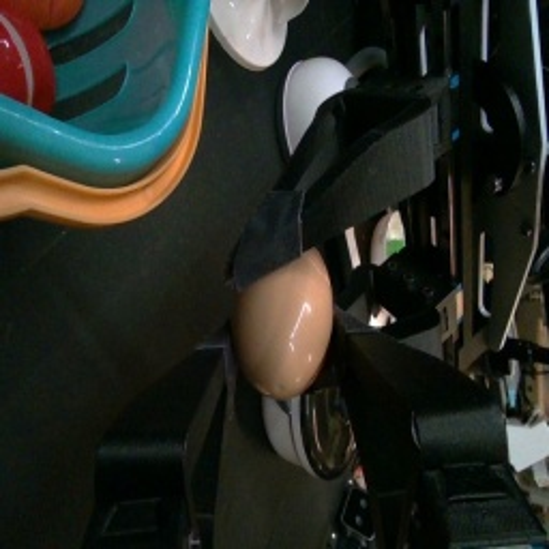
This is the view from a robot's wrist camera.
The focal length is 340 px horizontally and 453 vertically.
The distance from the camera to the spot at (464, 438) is 7.1 cm.
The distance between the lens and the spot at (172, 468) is 6.9 cm.
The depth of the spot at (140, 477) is 6.9 cm.
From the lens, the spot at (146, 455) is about 6.9 cm away.
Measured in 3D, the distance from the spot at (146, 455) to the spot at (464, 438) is 6.7 cm.
